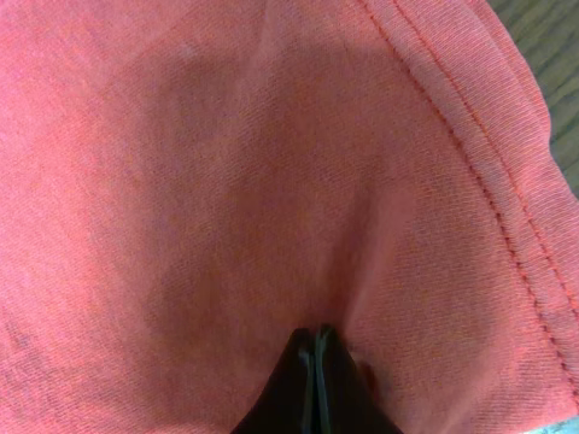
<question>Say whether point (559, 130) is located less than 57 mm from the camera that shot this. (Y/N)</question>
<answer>N</answer>
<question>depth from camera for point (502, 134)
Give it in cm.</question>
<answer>approximately 8.2 cm</answer>
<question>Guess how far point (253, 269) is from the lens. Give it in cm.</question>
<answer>approximately 9.6 cm</answer>
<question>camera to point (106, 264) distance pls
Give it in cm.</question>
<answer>approximately 10.3 cm</answer>
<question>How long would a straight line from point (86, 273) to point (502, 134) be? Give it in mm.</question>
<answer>approximately 106 mm</answer>
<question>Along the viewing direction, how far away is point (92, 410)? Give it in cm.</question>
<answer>approximately 10.7 cm</answer>
